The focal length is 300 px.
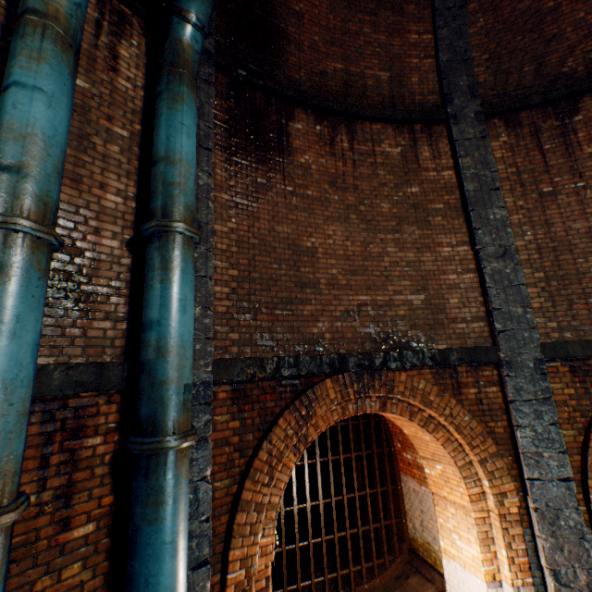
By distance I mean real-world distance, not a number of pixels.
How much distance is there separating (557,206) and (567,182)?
520 millimetres

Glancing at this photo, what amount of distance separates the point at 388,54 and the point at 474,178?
3.44 m

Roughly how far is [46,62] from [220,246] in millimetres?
2383

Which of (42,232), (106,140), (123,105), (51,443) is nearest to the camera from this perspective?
(42,232)

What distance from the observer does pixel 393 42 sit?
652 cm

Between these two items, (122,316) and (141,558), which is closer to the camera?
(141,558)

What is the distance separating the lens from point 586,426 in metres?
4.78

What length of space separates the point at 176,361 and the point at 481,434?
482 cm

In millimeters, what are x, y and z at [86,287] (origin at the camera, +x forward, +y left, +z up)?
(3033, 2147, 90)

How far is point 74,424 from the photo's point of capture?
2.74m

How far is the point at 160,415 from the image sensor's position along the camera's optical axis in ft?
8.98

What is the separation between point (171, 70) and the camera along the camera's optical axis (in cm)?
367

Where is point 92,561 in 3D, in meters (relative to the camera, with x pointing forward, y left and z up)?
(2.65, 1.82, -2.38)

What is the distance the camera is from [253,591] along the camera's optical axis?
132 inches

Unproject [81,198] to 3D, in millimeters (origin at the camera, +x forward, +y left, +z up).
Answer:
(3162, 2288, 1043)

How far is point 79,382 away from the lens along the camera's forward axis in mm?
2746

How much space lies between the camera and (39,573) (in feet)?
7.85

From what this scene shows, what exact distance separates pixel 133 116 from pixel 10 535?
170 inches

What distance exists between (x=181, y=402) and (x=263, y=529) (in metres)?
2.15

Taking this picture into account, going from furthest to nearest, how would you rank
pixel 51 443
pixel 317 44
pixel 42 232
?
1. pixel 317 44
2. pixel 51 443
3. pixel 42 232

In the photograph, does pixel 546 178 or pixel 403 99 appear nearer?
pixel 546 178

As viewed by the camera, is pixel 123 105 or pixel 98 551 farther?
pixel 123 105

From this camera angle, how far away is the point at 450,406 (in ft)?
15.9
